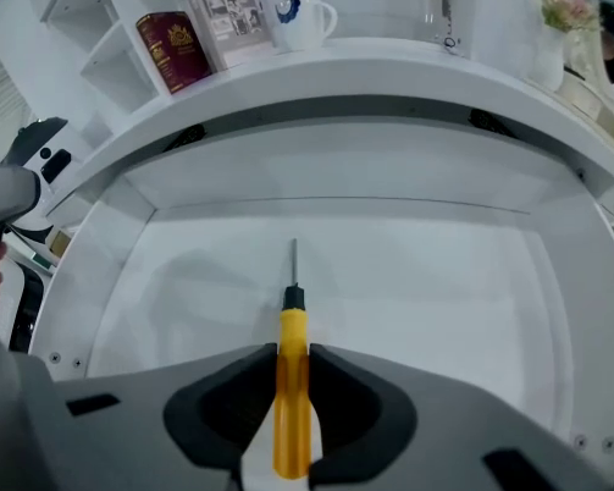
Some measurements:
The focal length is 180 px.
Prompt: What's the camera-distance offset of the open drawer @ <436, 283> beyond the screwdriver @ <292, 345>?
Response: 2.8 cm

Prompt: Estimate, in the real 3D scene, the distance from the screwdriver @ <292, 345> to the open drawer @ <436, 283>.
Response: 12.2 cm

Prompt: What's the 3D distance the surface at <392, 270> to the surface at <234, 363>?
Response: 13.1 cm

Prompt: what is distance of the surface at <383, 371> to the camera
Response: 6.7 cm

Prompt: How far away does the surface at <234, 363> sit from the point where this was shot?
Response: 7.2 cm

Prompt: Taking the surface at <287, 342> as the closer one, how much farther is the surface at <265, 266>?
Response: 5.6 cm

